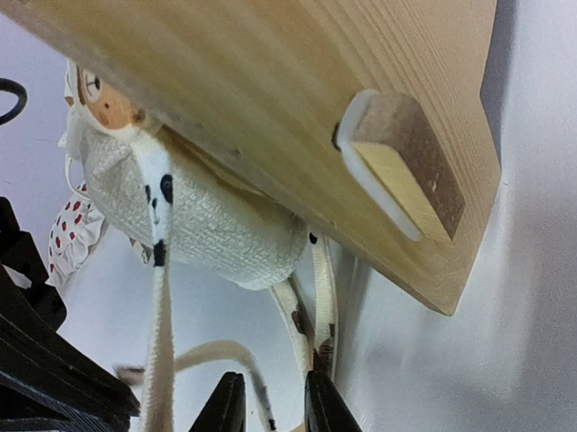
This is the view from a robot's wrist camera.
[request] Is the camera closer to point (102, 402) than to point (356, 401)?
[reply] Yes.
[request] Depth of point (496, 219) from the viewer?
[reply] It's 4.4 in away.
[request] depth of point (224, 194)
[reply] 3.6 in.
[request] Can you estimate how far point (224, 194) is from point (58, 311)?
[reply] Approximately 4.2 in.
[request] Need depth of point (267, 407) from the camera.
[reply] I'd say 5.4 in.
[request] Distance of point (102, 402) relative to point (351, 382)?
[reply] Around 3.7 in.
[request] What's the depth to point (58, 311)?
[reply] That's 4.8 in.
